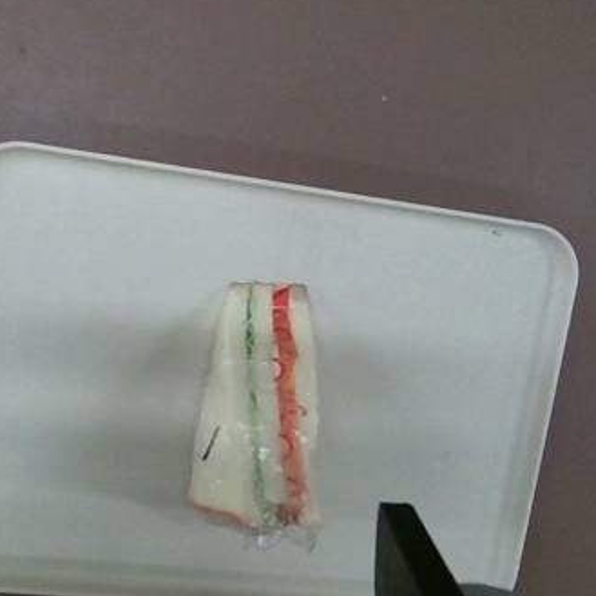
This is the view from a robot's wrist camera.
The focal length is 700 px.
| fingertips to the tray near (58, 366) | 26.3 cm |
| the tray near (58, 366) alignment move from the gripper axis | left: 8.5 cm and down: 3.6 cm |
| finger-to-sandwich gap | 21.7 cm |
